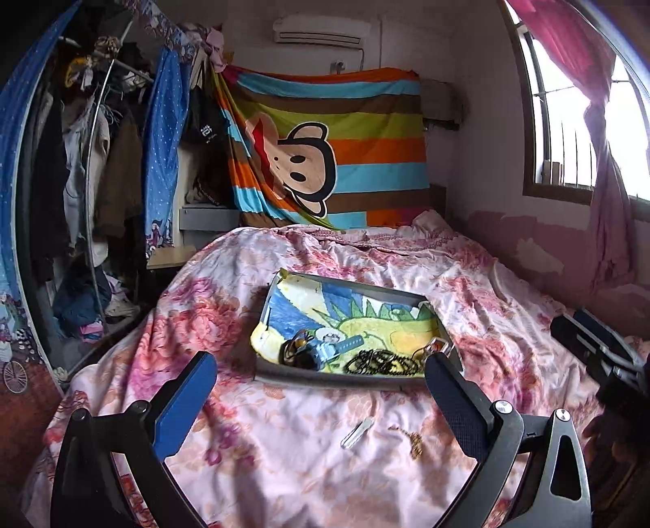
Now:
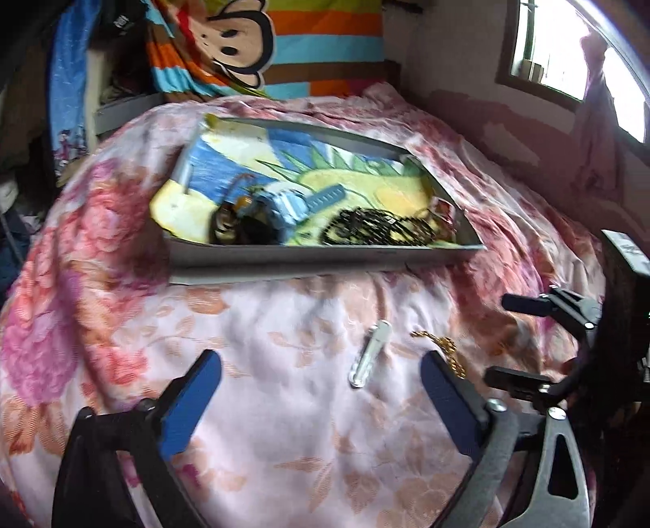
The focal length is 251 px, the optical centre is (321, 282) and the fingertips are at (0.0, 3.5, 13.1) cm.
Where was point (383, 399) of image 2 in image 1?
[357, 455]
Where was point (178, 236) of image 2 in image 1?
[263, 357]
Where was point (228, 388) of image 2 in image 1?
[277, 433]
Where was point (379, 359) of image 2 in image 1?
[362, 437]
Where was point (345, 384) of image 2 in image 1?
[338, 445]
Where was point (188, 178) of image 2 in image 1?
[268, 319]
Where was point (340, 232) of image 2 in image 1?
[357, 364]
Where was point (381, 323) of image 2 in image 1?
[367, 419]
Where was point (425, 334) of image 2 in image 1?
[398, 428]
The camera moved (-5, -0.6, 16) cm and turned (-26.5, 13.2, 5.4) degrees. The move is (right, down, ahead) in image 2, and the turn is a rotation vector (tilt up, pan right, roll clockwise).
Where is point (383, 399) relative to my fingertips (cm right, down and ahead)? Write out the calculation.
Same point in image 1: (357, 455)
Lens distortion: too large to triangulate
Depth ≈ 15.1 cm
Right of the camera ≈ 4.1 cm
Down from the camera ≈ 7.8 cm
From the fingertips = (right, down, depth) - fingertips = (4.1, 7.8, 15.1) - (0.0, 3.5, 13.1) = (4.1, 4.3, 2.0) cm
Between the fingers? no
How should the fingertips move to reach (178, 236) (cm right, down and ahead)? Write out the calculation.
Same point in image 1: (263, 357)
Lens distortion: too large to triangulate
Depth ≈ 15.7 cm
Right of the camera ≈ -10.3 cm
Down from the camera ≈ -3.3 cm
From the fingertips = (right, down, depth) - fingertips = (-10.3, -3.3, 15.7) - (0.0, 3.5, 13.1) = (-10.3, -6.8, 2.6) cm
Between the fingers? no
